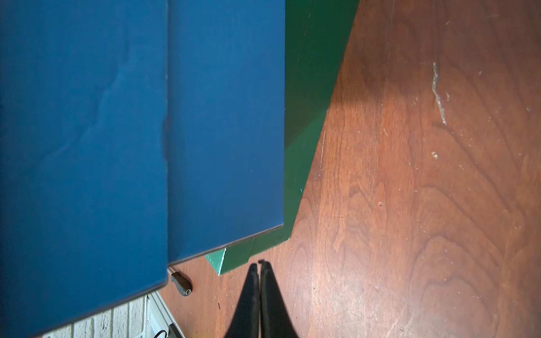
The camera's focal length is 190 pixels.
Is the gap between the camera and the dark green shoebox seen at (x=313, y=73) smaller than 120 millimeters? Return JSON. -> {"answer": false}
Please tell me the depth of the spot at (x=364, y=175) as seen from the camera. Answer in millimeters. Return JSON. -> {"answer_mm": 208}
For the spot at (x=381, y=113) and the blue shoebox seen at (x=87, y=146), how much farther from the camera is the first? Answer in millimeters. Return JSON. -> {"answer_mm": 139}
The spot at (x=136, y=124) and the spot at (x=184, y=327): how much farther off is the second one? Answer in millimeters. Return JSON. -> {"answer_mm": 416}
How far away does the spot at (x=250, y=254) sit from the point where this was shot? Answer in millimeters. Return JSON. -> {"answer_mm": 211}
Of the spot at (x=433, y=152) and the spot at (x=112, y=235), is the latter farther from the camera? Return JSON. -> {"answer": false}
